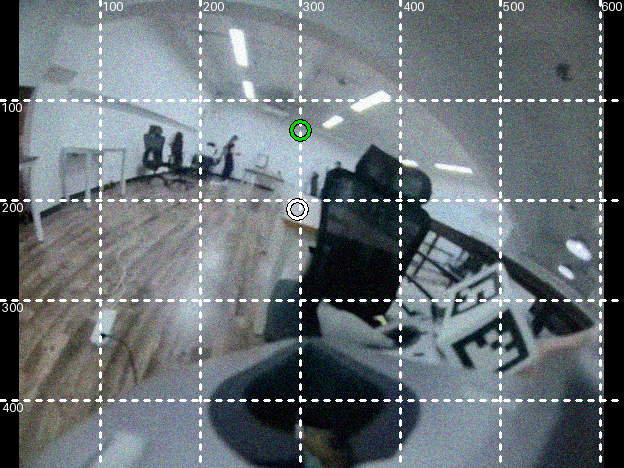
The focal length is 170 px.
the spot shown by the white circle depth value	0.89 metres
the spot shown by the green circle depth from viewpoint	5.45 metres
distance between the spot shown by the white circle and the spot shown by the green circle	5.66 metres
